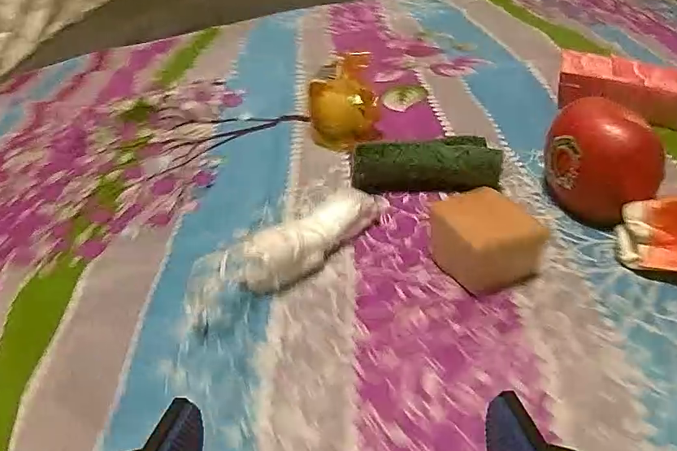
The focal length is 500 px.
Give me the width of the tan block at [488, 240], please. Measure in cm. 6.0
Length of the straight line joining the white wad at [297, 246] and the dark green roll at [427, 162] (cm)? 10.5
What distance separates the striped sheet at [33, 331] from the pink box at [631, 89] (cm)? 48.7
Where along the depth axis is the tan block at [488, 240], counting from the camera (cm)? 22.2
Find the real distance, not the image one, between the tan block at [488, 240] and the red ball at [604, 158]. Measure in cm. 10.0
